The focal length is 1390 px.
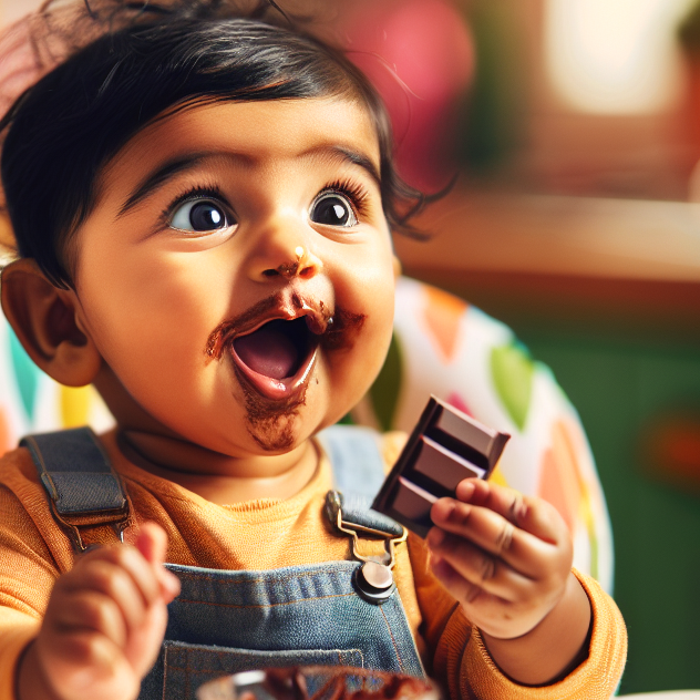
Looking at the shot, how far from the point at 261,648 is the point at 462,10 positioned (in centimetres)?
155

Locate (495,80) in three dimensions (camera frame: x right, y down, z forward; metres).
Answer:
(0.21, -0.39, 2.01)

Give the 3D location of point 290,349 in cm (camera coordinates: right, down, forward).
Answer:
(-3, 0, 66)

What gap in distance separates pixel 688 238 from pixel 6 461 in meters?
0.85

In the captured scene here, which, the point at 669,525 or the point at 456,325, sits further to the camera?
the point at 669,525

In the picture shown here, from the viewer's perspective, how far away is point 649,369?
1.38 metres

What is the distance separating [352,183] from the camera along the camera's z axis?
684 millimetres

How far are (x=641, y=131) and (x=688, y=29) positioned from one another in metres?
0.31

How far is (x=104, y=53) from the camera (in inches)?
27.4

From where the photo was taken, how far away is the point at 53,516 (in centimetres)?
66

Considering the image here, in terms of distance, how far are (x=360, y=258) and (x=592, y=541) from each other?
269 millimetres

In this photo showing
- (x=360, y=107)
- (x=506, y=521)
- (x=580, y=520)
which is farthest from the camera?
(x=580, y=520)

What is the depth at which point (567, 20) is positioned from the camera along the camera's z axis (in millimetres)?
2072

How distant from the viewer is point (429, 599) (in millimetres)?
738

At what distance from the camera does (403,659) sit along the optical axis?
69 cm

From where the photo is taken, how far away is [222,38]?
2.23 feet

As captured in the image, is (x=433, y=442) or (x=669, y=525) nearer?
(x=433, y=442)

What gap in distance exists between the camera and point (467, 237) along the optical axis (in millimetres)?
1533

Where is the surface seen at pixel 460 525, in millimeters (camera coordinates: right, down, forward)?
(45, 73, 577)

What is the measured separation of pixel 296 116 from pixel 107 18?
6.7 inches

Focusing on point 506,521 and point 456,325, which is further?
point 456,325

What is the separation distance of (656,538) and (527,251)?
32 centimetres

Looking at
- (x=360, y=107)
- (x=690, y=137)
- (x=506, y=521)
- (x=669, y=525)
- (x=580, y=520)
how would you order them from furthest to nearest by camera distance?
(x=690, y=137) > (x=669, y=525) > (x=580, y=520) > (x=360, y=107) > (x=506, y=521)
